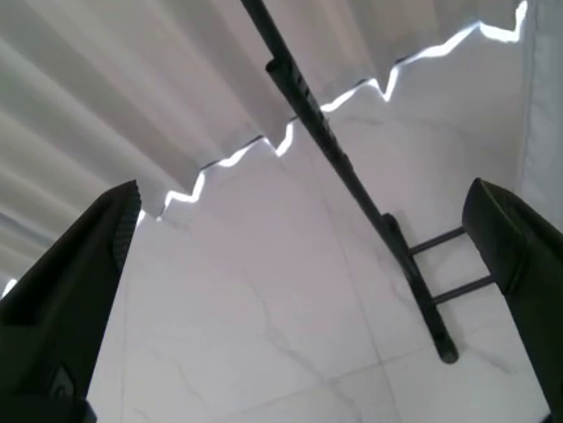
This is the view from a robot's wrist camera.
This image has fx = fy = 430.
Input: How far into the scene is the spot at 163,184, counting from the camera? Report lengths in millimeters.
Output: around 1567 millimeters
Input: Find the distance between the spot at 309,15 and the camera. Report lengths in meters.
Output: around 1.238 meters
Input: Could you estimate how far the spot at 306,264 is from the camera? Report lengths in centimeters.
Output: around 125.7 centimeters
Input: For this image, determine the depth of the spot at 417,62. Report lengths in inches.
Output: around 57.2 inches
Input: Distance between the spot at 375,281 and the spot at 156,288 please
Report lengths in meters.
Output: around 0.757 meters
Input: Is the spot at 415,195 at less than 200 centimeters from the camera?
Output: yes
